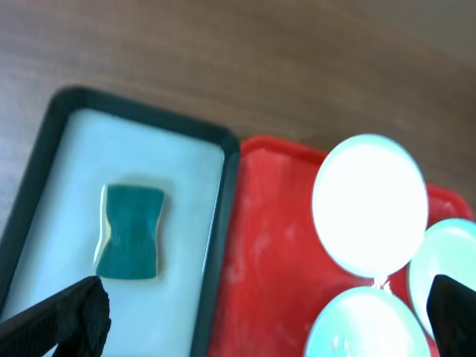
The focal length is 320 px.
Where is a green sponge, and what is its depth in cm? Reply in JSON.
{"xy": [125, 257], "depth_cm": 29.9}
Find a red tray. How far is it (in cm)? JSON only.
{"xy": [284, 278], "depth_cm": 38.4}
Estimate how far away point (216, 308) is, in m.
0.347
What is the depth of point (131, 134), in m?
0.353
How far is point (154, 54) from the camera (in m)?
0.386
